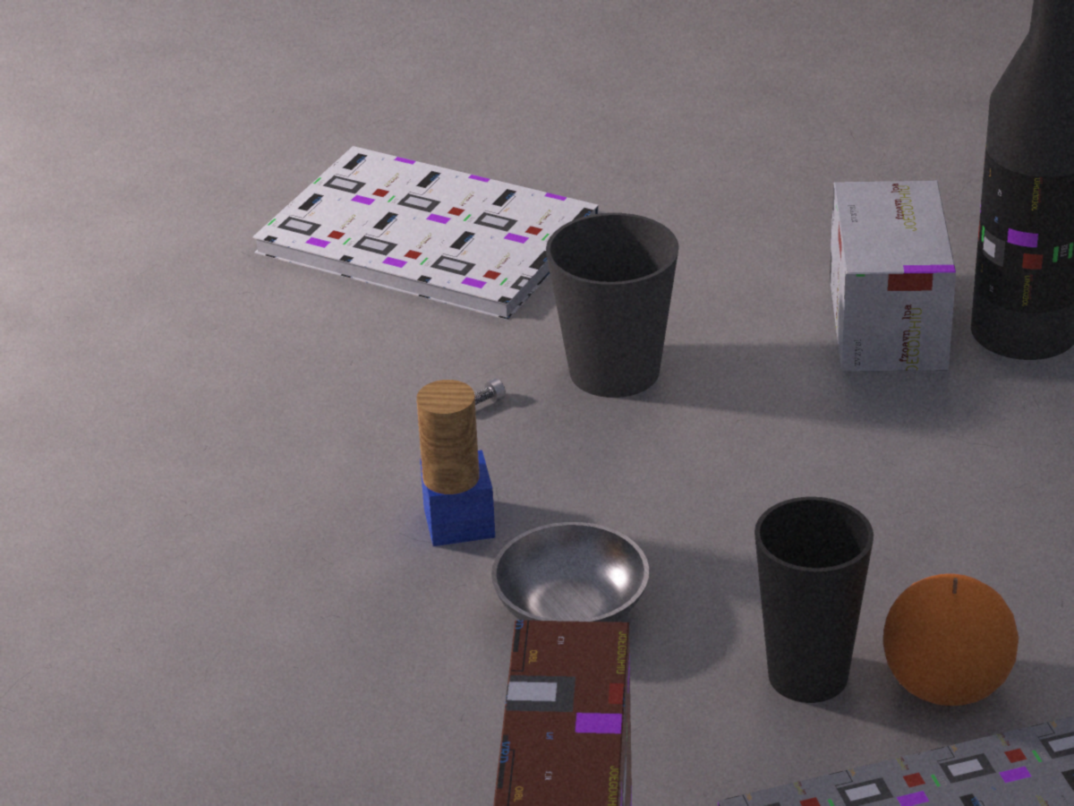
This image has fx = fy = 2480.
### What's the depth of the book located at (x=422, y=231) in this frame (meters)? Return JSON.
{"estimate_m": 1.89}

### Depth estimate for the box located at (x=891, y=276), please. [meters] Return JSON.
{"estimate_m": 1.70}

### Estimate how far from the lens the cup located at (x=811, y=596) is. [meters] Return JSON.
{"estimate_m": 1.41}

